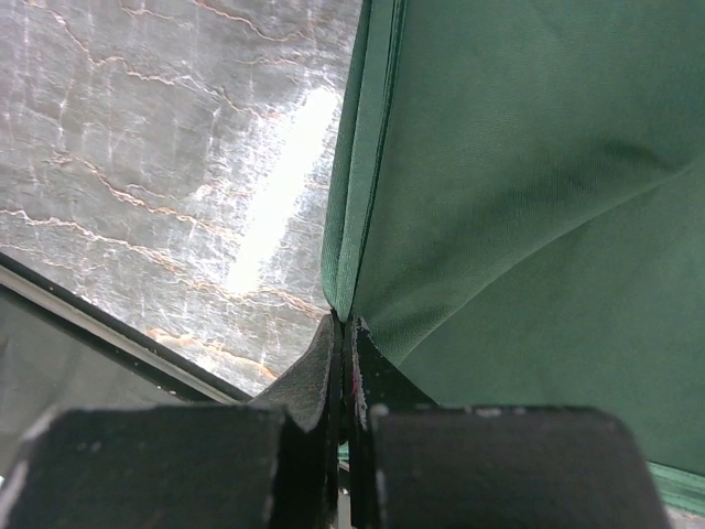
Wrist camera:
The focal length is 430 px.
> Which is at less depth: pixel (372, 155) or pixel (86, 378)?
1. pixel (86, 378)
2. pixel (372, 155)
2
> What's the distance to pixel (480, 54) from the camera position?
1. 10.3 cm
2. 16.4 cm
2
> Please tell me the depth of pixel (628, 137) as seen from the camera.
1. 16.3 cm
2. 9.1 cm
1
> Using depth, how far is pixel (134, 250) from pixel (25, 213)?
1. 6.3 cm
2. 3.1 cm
1
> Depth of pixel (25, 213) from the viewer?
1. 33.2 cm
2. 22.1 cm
2
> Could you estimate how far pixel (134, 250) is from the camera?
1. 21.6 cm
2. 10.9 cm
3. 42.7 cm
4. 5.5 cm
1
